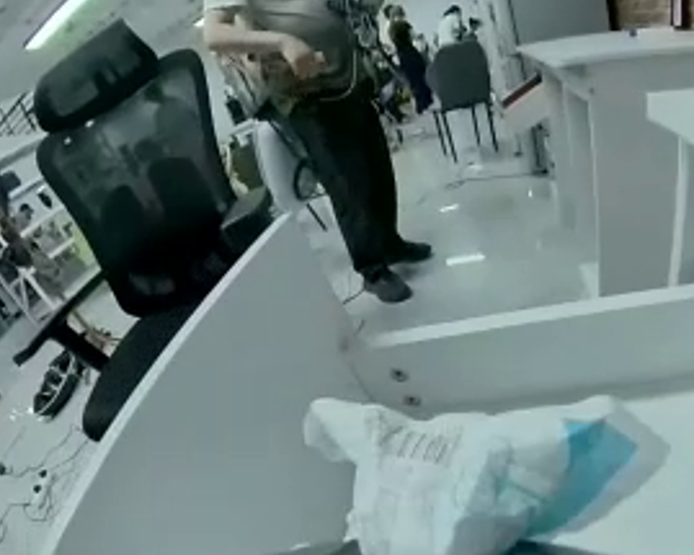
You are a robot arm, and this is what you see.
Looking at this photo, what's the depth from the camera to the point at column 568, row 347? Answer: 240 mm
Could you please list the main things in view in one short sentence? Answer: A crumpled white and blue plastic package, white furniture panels, a black mesh office chair, a grey chair and some people are in view.
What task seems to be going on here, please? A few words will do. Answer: Apparently handling a crumpled plastic package
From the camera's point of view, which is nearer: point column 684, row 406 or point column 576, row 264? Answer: point column 684, row 406
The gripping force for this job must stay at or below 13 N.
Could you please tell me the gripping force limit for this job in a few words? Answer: 13 N at most
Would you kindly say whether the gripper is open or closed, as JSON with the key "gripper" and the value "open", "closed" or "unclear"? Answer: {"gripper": "unclear"}
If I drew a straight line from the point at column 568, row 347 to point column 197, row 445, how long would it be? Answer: 238 mm
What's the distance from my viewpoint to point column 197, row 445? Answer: 165 mm
